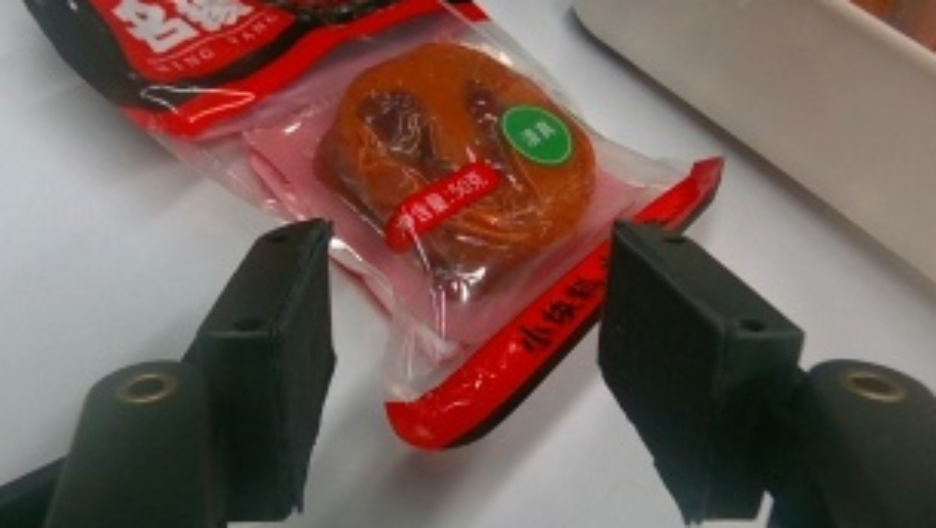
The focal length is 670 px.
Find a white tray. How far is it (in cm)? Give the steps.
Pixel: (934, 164)
Opposite edges: (811, 185), (914, 44)
Apparent size = √((914 − 811)² + (185 − 44)²) = 175 px
Physical size ≈ 4.4 cm
Depth = focal length × physical size / apparent size = 670 × 4.4 / 175 = 16.8 cm
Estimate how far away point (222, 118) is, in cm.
14.2
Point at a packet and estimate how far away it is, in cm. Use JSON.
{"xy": [290, 47], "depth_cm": 15.7}
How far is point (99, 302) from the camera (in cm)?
12.3
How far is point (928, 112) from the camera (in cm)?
15.5
